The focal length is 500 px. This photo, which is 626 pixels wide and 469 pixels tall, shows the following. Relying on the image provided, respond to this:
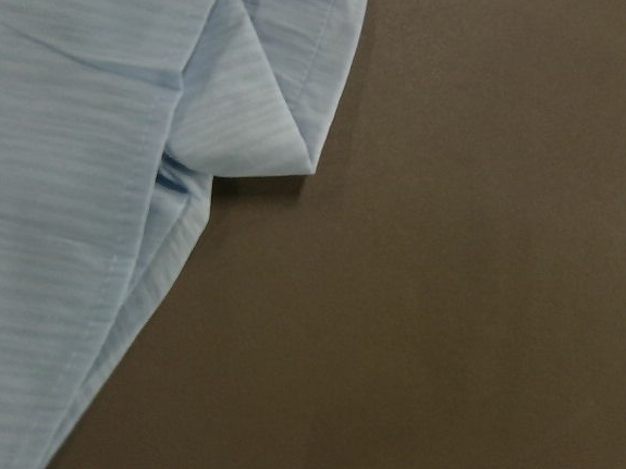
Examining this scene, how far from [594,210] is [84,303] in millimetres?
187

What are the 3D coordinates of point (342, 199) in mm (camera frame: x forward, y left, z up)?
(179, -10, 12)

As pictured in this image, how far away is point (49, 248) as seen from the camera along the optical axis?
16.0cm

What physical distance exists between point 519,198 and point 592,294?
0.046 metres

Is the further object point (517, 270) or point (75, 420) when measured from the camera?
point (517, 270)

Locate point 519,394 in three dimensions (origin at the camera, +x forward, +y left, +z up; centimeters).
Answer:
(18.0, -7.5, -5.8)

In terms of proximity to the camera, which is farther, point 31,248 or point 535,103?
point 535,103

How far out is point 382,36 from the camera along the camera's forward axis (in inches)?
7.42

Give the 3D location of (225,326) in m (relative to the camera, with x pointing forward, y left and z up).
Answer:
(0.168, 0.029, -0.031)

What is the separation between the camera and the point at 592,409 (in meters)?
0.184

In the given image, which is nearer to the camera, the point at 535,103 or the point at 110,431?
the point at 110,431

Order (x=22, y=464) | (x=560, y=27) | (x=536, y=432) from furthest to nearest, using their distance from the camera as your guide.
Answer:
(x=560, y=27)
(x=536, y=432)
(x=22, y=464)

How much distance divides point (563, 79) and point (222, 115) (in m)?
0.135

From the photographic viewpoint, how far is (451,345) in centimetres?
17.9

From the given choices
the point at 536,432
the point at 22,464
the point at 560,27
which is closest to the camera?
the point at 22,464

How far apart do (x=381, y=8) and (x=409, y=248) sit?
0.092 meters

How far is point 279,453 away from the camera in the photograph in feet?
0.544

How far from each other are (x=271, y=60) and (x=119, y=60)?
0.165 ft

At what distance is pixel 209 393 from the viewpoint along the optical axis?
0.165 meters

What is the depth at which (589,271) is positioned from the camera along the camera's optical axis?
0.190m

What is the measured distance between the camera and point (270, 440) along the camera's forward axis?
166mm

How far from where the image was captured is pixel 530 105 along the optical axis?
7.65 inches

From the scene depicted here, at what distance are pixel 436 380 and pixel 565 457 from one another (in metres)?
0.057
